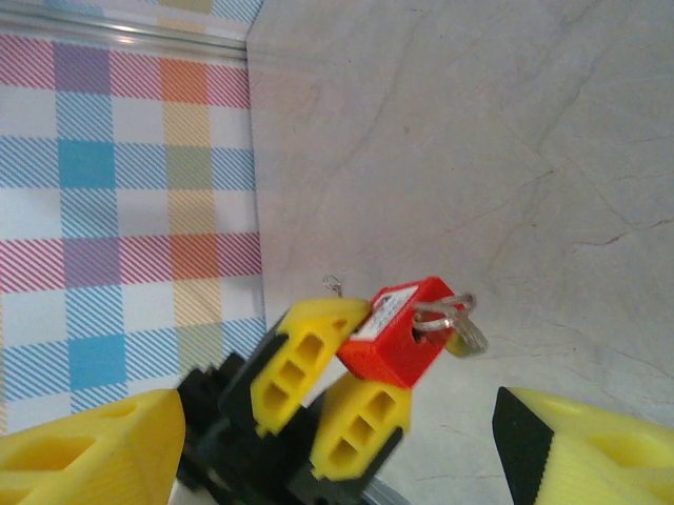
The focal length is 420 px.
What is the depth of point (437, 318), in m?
0.146
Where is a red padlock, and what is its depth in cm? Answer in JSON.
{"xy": [387, 351], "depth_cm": 14.3}
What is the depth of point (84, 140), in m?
0.731
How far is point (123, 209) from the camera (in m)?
0.750
